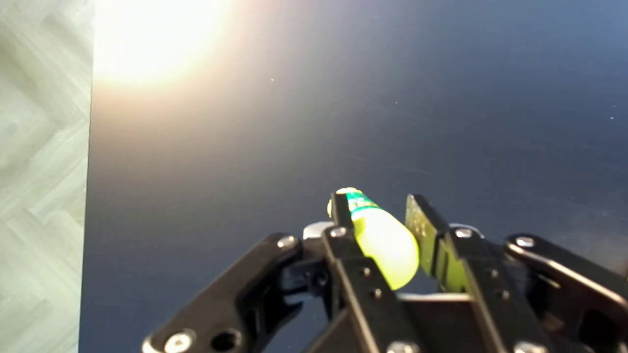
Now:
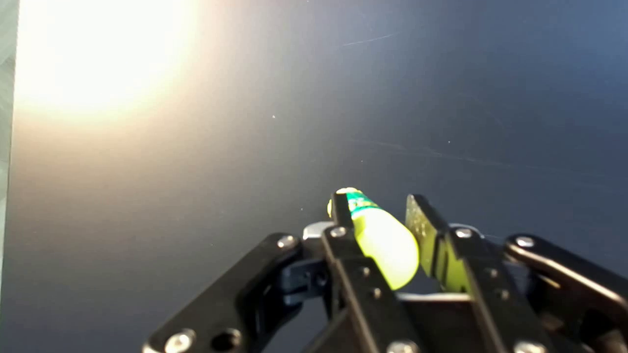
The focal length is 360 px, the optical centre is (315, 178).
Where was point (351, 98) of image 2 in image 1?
[328, 66]
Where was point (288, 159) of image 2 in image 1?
[281, 108]
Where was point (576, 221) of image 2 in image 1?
[484, 162]
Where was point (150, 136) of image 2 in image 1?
[186, 88]
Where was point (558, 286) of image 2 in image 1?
on the gripper
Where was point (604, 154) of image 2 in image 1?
[508, 115]
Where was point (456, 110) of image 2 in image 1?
[403, 78]
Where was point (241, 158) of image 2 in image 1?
[249, 107]
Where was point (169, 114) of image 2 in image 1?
[199, 73]
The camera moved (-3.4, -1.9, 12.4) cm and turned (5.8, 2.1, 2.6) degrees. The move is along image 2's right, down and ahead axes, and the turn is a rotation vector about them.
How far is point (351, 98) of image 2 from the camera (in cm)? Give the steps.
In image 1: (328, 66)
Lens distortion: small
Without the rotation = (328, 66) rotated by (-5.8, -2.1, -2.6) degrees = (310, 105)
Parallax in x = 310 - 351 = -41 px
Pixels from centre = 310 - 315 = -5 px
Depth = (focal length * move right - pixels from centre * move ahead) / parallax = (360 * (-3.4) - (-5) * 12.4) / (-41) = (-1224 - (-62)) / (-41) = -1162 / (-41) = 28.3 cm
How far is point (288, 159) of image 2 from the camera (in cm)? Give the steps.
In image 1: (281, 108)
Lens distortion: small
Without the rotation = (281, 108) rotated by (-5.8, -2.1, -2.6) degrees = (266, 147)
Parallax in x = 266 - 288 = -22 px
Pixels from centre = 266 - 315 = -49 px
Depth = (focal length * move right - pixels from centre * move ahead) / parallax = (360 * (-3.4) - (-49) * 12.4) / (-22) = (-1224 - (-607.6)) / (-22) = -616.4 / (-22) = 28.0 cm
